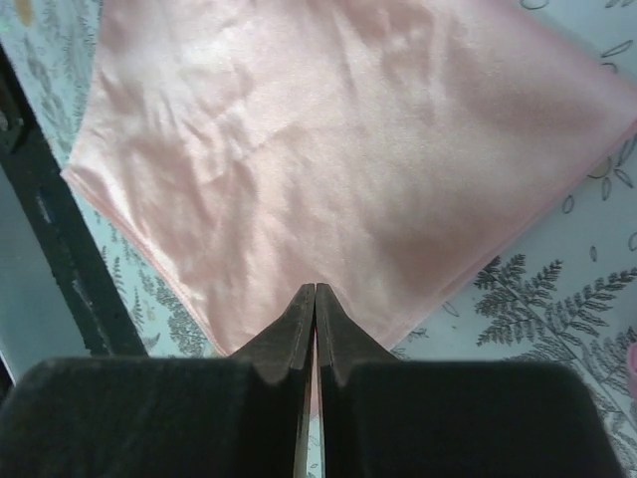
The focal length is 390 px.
Of the two, the spot at pixel column 555, row 21 and the spot at pixel column 275, row 114, which is closest to the camera?
A: the spot at pixel column 555, row 21 B: the spot at pixel column 275, row 114
Answer:
A
From where this photo was taken, how far away is the spot at pixel column 203, row 171?
A: 487 mm B: 225 mm
Answer:
B
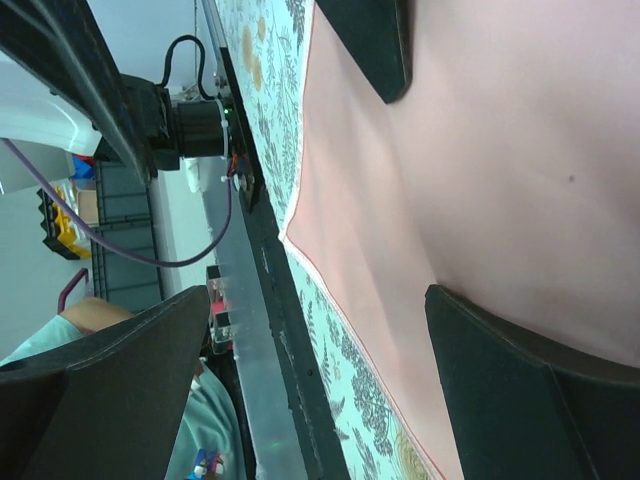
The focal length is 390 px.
Of the two, the spot at pixel column 179, row 372 and the spot at pixel column 314, row 15, which is closest to the camera?
A: the spot at pixel column 179, row 372 B: the spot at pixel column 314, row 15
Answer:
A
From where this photo was taken, how far away is the spot at pixel column 357, row 88?
A: 181 mm B: 286 mm
Answer:
A
